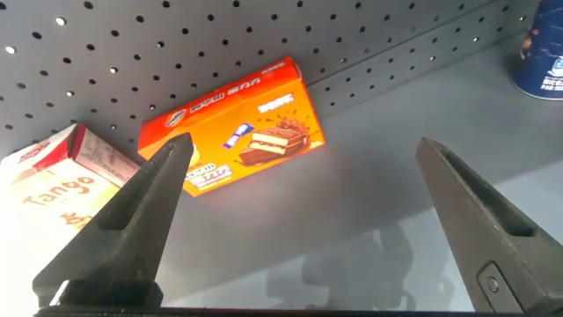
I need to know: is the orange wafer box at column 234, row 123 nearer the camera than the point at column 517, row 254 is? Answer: No
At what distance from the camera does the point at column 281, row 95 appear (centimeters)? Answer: 27.0 cm
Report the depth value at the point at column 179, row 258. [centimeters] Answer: 31.7 cm
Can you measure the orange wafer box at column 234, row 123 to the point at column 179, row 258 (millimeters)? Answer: 161 mm
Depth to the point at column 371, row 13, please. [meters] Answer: 0.274 m
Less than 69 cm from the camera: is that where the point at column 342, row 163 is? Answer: Yes
